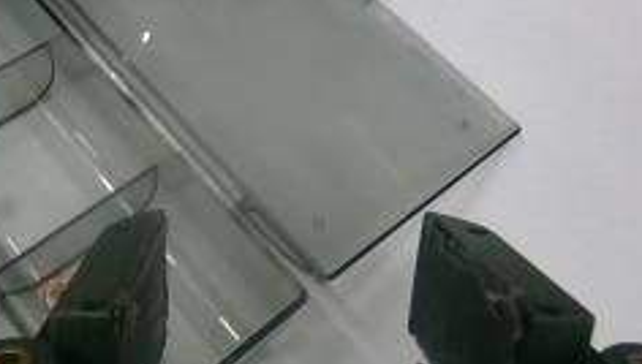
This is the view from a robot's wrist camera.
1. Estimate how far from the lens the counter at [637, 123] is. Use a full sentence.
The depth of the counter at [637, 123] is 10.3 inches.
2. Compute the depth of point [534, 300] in camera coordinates. Use a full sentence.
The depth of point [534, 300] is 3.0 inches.
3. Tell me how far into the scene point [115, 36] sits, measured from the camera. Use a full sentence.
The distance from the camera to point [115, 36] comes out to 8.9 inches.
4. What distance is point [488, 205] from the camera at? Use a full sentence.
The distance from the camera to point [488, 205] comes out to 8.9 inches.
5. So how far away from us is point [384, 12] in this picture? Use a full sentence.
Point [384, 12] lies at roughly 10.3 inches from the camera.
6. What depth does the camera see point [450, 354] at? Use a full sentence.
Measured from the camera, point [450, 354] is 3.5 inches away.
7. Point [455, 77] is how far from the camera? Use a full sentence.
Point [455, 77] is at a depth of 9.9 inches.
8. Along the viewing direction, how far away is point [221, 319]? Use a full sentence.
The camera depth at point [221, 319] is 7.1 inches.
